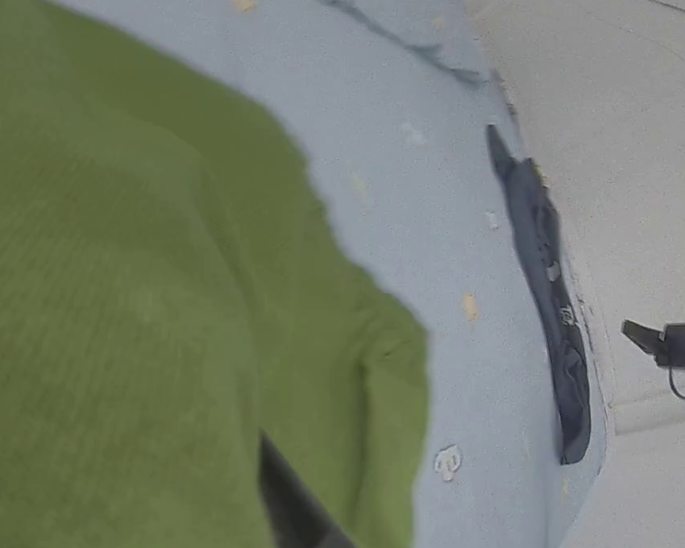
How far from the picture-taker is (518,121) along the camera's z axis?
1.243 meters

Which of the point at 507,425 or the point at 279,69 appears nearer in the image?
the point at 279,69

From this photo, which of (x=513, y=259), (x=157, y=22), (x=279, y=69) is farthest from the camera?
(x=513, y=259)

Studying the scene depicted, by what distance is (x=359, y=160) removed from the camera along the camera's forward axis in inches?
18.11

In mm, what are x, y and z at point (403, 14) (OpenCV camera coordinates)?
(139, -455, 695)

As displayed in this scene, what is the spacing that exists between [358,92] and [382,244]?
0.213 m

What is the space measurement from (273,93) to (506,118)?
0.953 meters

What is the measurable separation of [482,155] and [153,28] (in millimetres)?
696

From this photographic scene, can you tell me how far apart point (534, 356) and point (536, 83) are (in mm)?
878

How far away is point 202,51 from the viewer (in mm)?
321

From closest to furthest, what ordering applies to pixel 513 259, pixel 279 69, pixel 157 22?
pixel 157 22 < pixel 279 69 < pixel 513 259

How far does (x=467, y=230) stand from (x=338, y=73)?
0.972ft

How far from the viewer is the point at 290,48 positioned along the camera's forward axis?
1.422 ft

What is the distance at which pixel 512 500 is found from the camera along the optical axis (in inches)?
21.57

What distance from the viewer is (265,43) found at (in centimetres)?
39.8

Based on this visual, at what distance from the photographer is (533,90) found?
3.977ft

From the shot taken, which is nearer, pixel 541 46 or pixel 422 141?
pixel 422 141

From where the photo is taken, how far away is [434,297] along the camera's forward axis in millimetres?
498

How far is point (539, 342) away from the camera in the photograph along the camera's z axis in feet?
2.493

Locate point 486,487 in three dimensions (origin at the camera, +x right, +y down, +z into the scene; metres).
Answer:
(0.178, 0.248, 0.494)

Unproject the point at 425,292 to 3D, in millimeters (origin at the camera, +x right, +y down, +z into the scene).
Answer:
(92, 21, 485)

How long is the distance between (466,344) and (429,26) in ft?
1.957
